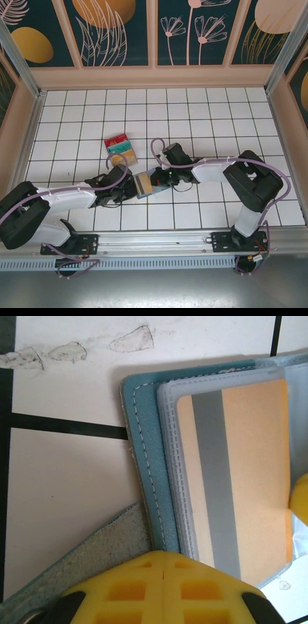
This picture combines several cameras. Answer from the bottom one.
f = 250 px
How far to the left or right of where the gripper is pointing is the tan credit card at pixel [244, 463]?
From here, 3.1 centimetres to the right.
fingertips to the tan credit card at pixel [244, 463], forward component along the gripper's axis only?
1.9 centimetres in the pointing direction.
